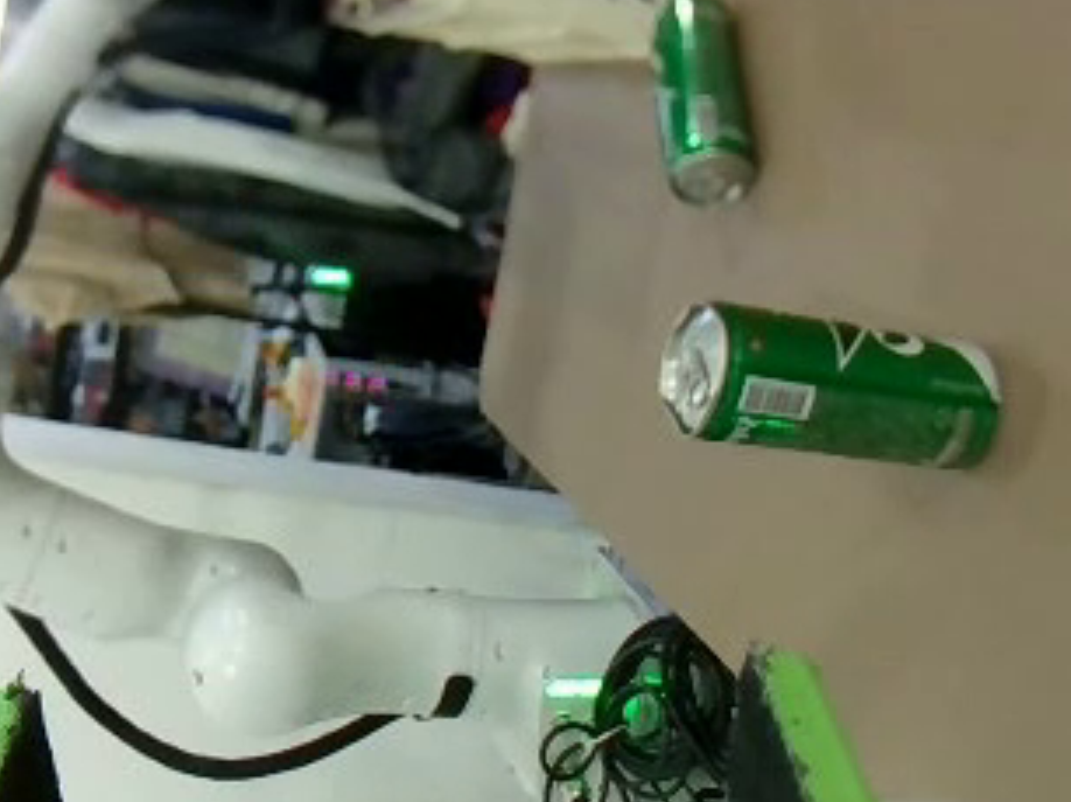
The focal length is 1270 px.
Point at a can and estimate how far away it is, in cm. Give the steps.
Position in the image: (747, 376)
Endpoints: (822, 450), (837, 325)
Size in pixels = sqrt((837 - 822)**2 + (450 - 325)**2) = 126 px
Physical size ~ 4.6 cm
Depth = focal length * physical size / size in pixels = 1270 * 4.6 / 126 = 46.4 cm
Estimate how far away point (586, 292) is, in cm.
96.3
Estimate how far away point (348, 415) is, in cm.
336.7
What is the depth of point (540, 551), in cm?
193.5
